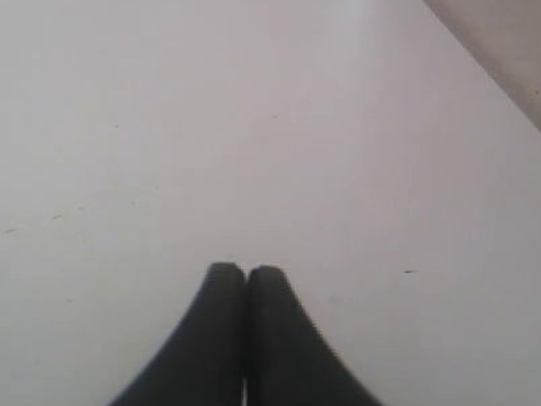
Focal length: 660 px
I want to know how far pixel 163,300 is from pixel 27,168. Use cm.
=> About 10.3 centimeters.
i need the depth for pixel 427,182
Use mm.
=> About 291 millimeters.
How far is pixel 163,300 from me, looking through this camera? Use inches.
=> About 9.3 inches.
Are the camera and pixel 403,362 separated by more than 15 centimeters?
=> Yes.
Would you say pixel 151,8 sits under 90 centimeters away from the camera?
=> Yes.
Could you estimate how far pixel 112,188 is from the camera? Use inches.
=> About 11.2 inches.
